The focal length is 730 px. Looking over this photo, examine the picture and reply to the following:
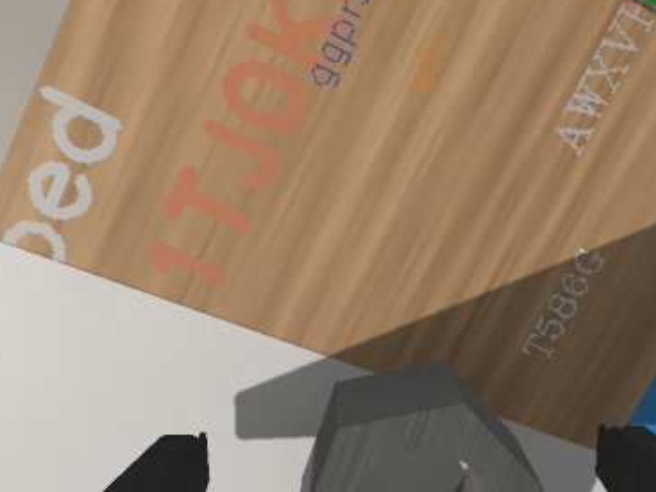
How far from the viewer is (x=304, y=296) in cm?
14.2

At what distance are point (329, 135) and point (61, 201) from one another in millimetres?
52

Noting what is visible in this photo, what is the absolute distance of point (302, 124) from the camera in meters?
0.135

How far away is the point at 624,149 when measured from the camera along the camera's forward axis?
0.447 ft

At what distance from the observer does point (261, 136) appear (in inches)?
5.33

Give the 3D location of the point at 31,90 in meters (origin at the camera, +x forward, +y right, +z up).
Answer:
(0.133, -0.054, 0.028)

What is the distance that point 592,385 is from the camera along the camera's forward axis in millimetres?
146

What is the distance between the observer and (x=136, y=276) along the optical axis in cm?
14.1

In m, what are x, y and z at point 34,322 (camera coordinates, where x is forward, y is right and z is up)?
(0.143, -0.057, -0.015)

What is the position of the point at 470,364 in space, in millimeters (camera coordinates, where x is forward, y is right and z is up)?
(145, 28, -23)

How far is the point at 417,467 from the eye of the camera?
0.491 ft

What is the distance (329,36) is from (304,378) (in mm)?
66

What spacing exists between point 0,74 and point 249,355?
6.9 cm

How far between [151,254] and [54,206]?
0.020 meters

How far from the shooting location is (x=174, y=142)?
5.34 inches

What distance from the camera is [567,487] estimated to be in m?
0.151

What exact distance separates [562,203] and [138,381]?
89 mm
